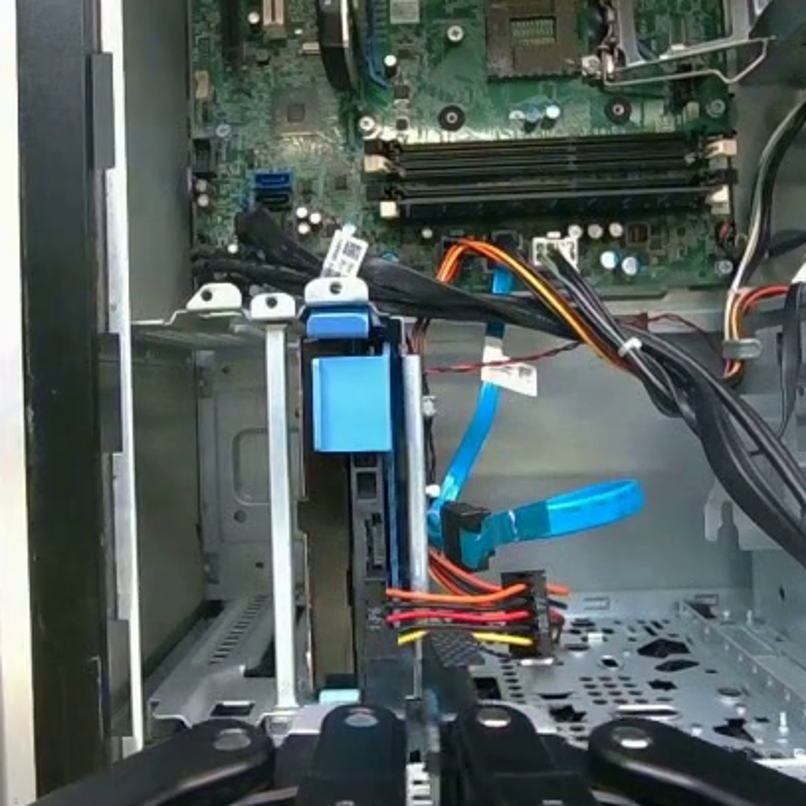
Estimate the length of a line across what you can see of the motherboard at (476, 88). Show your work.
Physical size ≈ 24.1 cm
Endpoints: (193, 88), (727, 88)
Apparent size = 727 − 193 = 534 px
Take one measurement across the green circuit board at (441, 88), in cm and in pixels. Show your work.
Physical size ≈ 24.0 cm
Endpoints: (193, 88), (725, 88)
Apparent size = 725 − 193 = 532 px
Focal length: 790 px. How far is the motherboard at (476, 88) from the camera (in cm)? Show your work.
Depth = focal length × physical size ÷ apparent size = 790 × 24.1 ÷ 534 = 35.7 cm
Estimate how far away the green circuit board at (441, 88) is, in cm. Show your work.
Depth = focal length × physical size ÷ apparent size = 790 × 24.0 ÷ 532 = 35.6 cm
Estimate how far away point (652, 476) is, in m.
0.366
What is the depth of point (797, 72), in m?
0.346
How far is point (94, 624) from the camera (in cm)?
20.2
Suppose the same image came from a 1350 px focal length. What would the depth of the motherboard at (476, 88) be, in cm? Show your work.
Depth = focal length × physical size ÷ apparent size = 1350 × 24.1 ÷ 534 = 60.9 cm
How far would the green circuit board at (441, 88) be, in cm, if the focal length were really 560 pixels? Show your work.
Depth = focal length × physical size ÷ apparent size = 560 × 24.0 ÷ 532 = 25.3 cm
